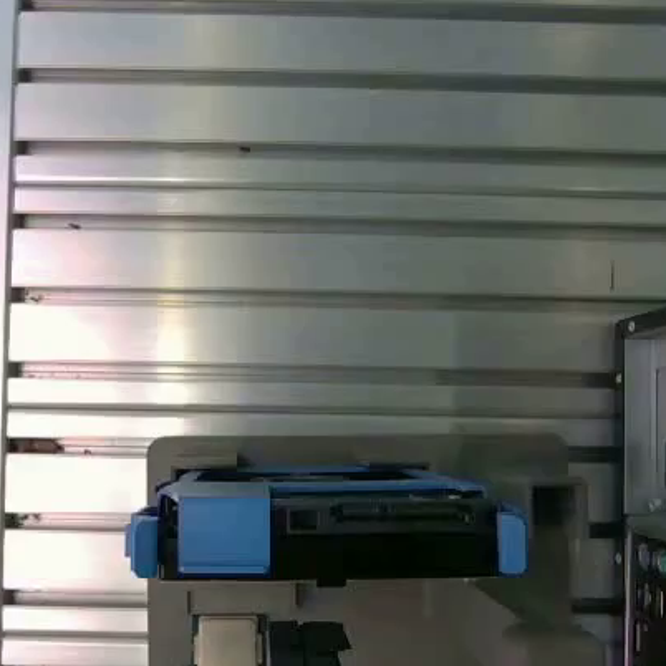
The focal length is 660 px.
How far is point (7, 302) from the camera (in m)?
0.350
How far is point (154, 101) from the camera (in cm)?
35.4
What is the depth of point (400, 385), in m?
0.348
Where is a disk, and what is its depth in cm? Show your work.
Position in the image: (330, 522)
Edge pixels: (128, 525), (527, 525)
Size in pixels = 527 - 128 = 399 px
Physical size ≈ 11.1 cm
Depth = focal length · physical size / size in pixels = 660 · 11.1 / 399 = 18.4 cm
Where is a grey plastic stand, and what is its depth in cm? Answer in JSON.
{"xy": [529, 625], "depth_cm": 21.1}
